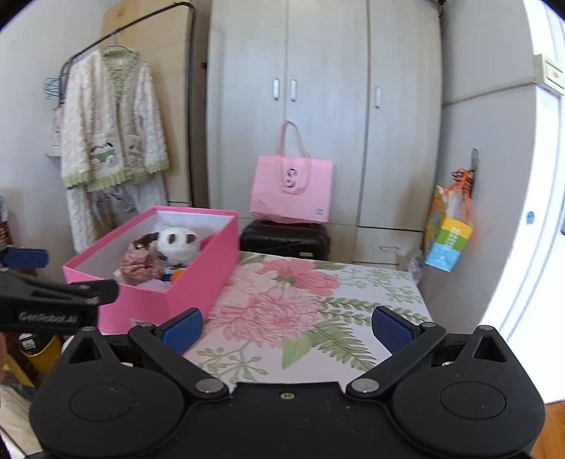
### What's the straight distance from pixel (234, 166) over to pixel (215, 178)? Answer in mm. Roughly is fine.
The distance of pixel (234, 166) from pixel (215, 178) is about 108 mm.

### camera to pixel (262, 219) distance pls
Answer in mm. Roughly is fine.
The z-distance from the camera to pixel (262, 219) is 1120 mm.

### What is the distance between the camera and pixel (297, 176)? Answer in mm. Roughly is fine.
Pixel (297, 176) sits 1025 mm from the camera.

